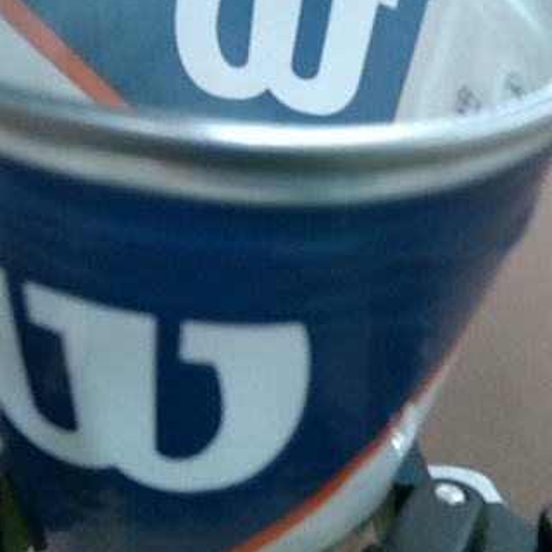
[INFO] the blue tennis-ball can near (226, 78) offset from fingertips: 0.4 centimetres right, then 9.0 centimetres up, then 0.7 centimetres forward
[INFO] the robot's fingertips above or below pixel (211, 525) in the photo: above
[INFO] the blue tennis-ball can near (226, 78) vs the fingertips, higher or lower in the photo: higher
